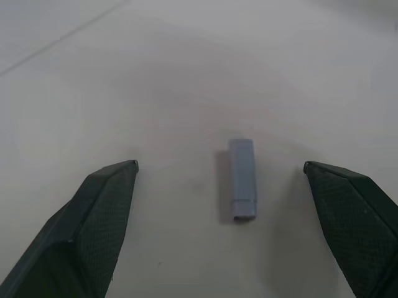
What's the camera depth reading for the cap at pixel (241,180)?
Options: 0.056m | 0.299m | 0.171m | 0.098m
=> 0.098m
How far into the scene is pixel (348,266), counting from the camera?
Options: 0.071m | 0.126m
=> 0.071m
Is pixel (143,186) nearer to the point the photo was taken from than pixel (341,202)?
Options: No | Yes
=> No
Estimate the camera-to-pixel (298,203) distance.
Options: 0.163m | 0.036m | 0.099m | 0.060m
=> 0.099m
